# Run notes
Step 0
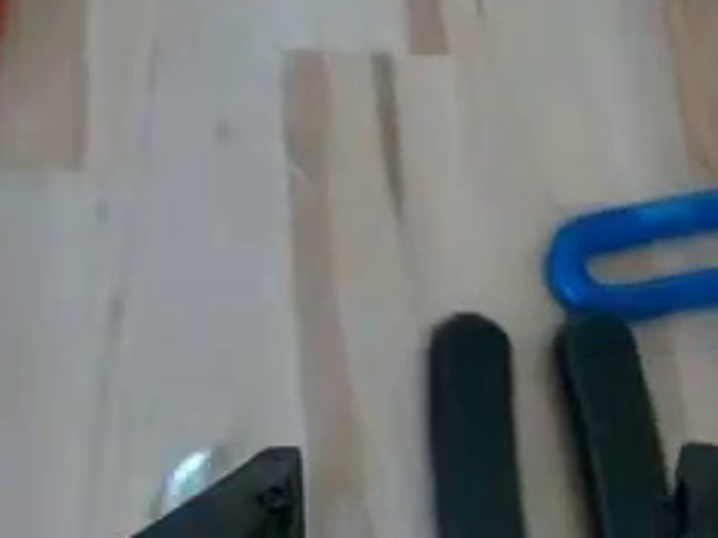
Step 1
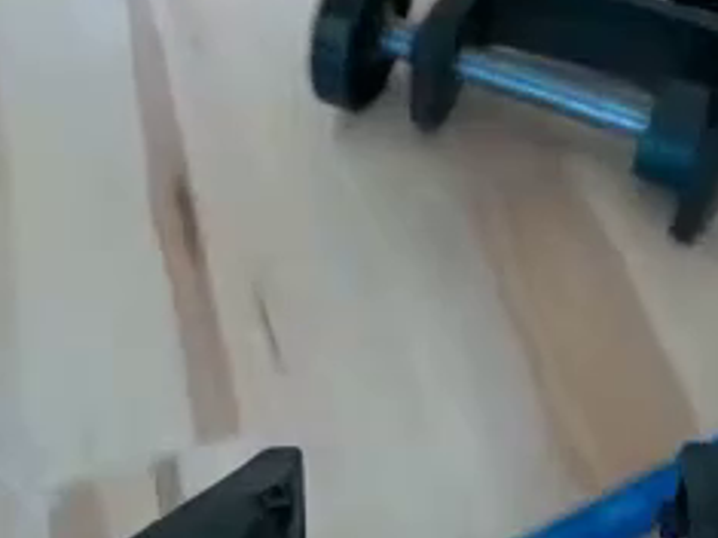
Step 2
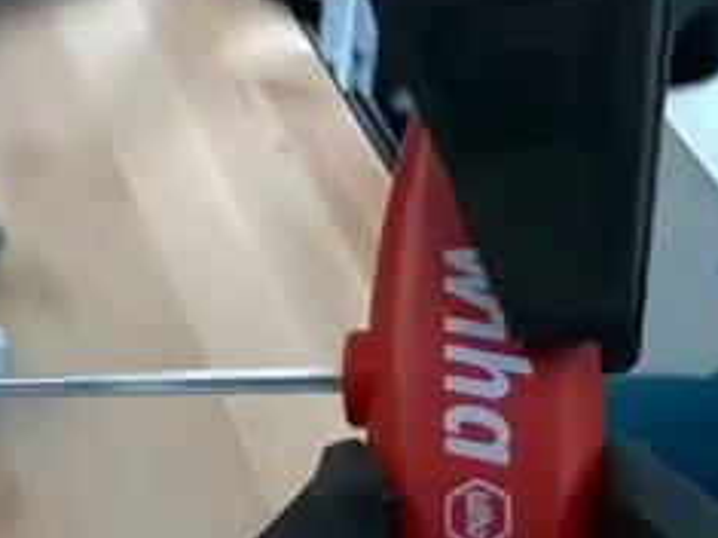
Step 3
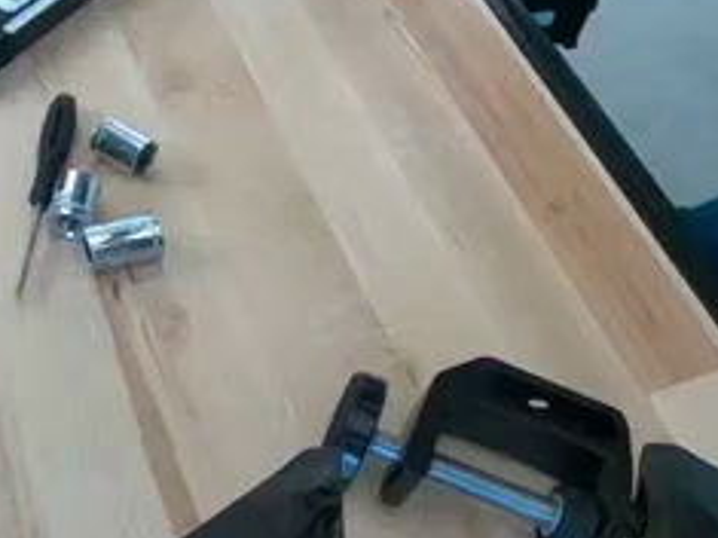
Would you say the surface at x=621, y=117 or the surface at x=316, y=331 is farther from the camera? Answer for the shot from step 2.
That would be the surface at x=316, y=331.
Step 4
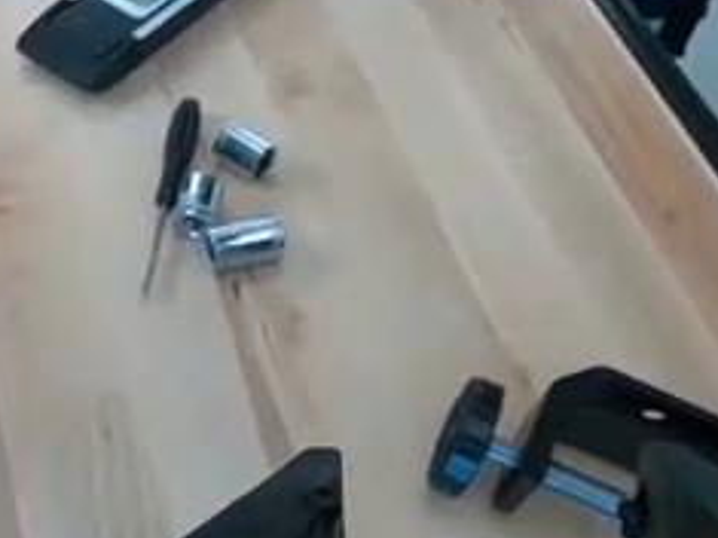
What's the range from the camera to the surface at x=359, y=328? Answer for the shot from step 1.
Somewhere near 22.0 cm.
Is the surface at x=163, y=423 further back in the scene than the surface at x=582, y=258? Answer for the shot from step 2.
yes
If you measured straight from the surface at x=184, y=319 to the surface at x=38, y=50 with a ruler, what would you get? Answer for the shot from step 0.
That's roughly 7.3 cm.
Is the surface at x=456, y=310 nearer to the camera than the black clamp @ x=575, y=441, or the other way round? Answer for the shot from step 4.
The black clamp @ x=575, y=441 is nearer the lens.
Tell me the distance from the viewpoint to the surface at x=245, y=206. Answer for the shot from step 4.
Looks like 39.3 cm.
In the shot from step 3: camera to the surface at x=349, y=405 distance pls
31.6 cm from the camera.
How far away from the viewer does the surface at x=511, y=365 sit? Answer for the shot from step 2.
Depth: 9.6 cm.
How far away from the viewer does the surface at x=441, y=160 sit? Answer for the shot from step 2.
Around 10.0 cm.
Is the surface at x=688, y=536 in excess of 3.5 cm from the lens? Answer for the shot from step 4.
yes
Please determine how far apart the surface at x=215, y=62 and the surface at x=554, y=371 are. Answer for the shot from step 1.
Somewhere around 13.0 cm.
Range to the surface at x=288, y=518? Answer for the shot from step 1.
Looks like 9.2 cm.
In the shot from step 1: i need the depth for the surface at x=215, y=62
About 27.4 cm.
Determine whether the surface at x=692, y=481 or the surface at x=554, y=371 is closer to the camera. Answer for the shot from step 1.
The surface at x=692, y=481, it seems.
